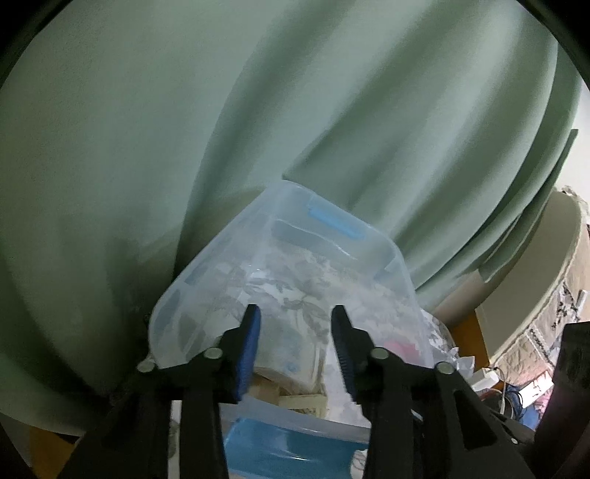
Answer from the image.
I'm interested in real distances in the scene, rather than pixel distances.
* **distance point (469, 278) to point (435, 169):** 0.32 meters
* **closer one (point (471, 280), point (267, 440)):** point (267, 440)
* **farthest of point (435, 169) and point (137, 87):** point (435, 169)
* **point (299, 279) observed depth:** 0.43 meters
